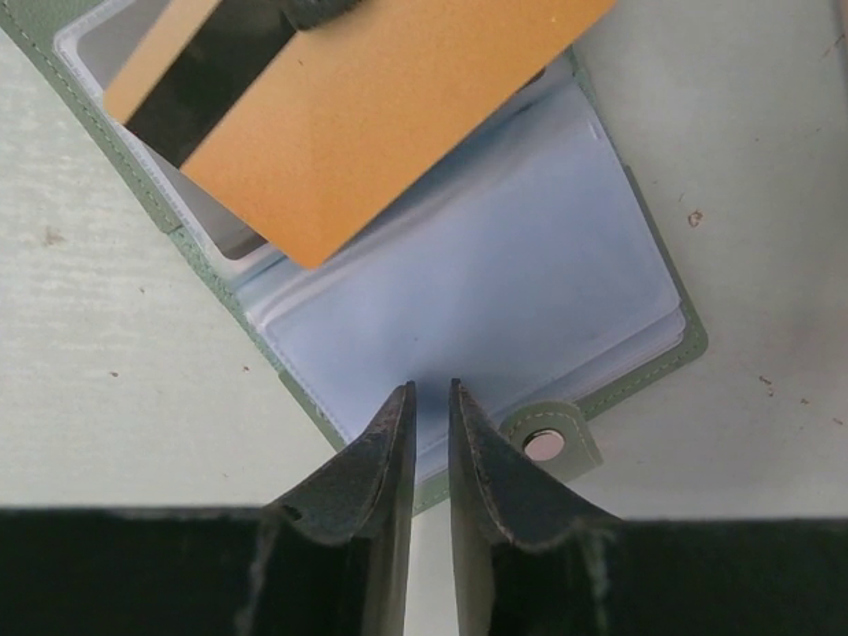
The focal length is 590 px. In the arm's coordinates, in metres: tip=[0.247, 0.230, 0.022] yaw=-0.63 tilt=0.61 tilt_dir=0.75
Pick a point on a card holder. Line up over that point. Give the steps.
Card holder: pixel (495, 274)
Going straight down, the gripper lands at: (424, 376)
Error right in the picture ≈ 0.016 m
Error up in the picture ≈ 0.031 m
Picture right, in the arm's axes = (cos(yaw), sin(yaw)) = (cos(-0.63), sin(-0.63)) = (0.808, -0.589)
Picture up, in the arm's axes = (-sin(yaw), cos(yaw)) = (0.589, 0.808)
Move = error right * picture right + error up * picture up = 0.016 * (0.808, -0.589) + 0.031 * (0.589, 0.808) = (0.031, 0.016) m
Target = tip + move = (0.247, 0.230) + (0.031, 0.016) = (0.278, 0.246) m
Length of the move = sqrt(0.031^2 + 0.016^2) = 0.035 m
Lined up already (within 0.02 m)? 0.035 >= 0.02, so no
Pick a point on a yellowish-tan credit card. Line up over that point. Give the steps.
Yellowish-tan credit card: pixel (384, 110)
Going straight down, the gripper lands at: (424, 376)
Error right in the picture ≈ -0.011 m
Error up in the picture ≈ 0.068 m
Picture right, in the arm's axes = (cos(yaw), sin(yaw)) = (cos(-0.63), sin(-0.63)) = (0.808, -0.589)
Picture up, in the arm's axes = (-sin(yaw), cos(yaw)) = (0.589, 0.808)
Move = error right * picture right + error up * picture up = -0.011 * (0.808, -0.589) + 0.068 * (0.589, 0.808) = (0.031, 0.061) m
Target = tip + move = (0.247, 0.230) + (0.031, 0.061) = (0.278, 0.291) m
Length of the move = sqrt(0.031^2 + 0.061^2) = 0.068 m
Lined up already (within 0.02 m)? 0.068 >= 0.02, so no
